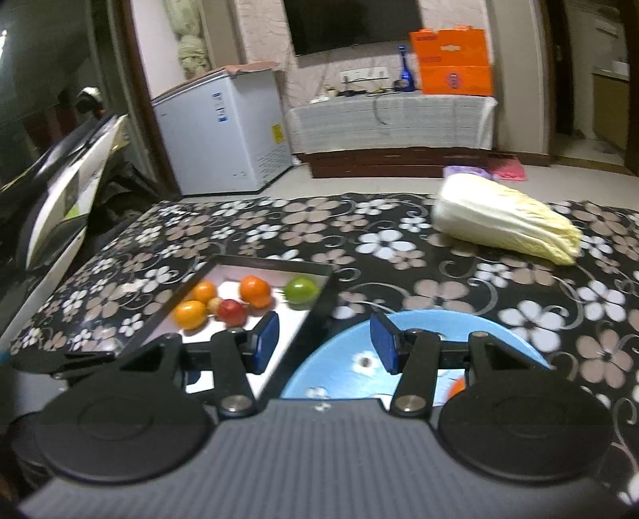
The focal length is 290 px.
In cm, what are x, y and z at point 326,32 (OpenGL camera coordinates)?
(1.4, 148.6, -168.7)

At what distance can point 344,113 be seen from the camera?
5.392ft

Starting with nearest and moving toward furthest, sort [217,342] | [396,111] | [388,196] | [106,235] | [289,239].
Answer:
[217,342]
[289,239]
[388,196]
[106,235]
[396,111]

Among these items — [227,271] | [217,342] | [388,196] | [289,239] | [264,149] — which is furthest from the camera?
[264,149]

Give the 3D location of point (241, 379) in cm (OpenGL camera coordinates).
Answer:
(-2.0, -3.2, -6.5)

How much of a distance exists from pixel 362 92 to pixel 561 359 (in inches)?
80.07

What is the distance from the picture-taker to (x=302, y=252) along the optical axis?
1.393ft

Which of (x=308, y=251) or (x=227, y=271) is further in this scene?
(x=308, y=251)

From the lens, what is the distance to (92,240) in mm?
962

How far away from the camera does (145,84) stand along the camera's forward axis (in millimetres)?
1734

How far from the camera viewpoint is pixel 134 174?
1.198 m

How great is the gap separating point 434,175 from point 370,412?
5.846 ft

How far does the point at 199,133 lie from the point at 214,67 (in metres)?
0.785

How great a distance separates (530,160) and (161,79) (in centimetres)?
287.3

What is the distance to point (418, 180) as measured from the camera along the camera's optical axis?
168.1cm

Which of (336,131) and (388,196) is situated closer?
(388,196)

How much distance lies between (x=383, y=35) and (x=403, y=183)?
104.0 cm

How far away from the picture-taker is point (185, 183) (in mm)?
2158

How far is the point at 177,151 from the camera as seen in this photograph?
2004 millimetres

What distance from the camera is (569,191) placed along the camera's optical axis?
1308mm

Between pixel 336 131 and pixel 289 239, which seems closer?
pixel 289 239

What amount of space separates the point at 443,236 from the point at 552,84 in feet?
6.363

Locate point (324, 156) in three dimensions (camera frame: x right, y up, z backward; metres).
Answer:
(0.000, 0.582, -1.883)
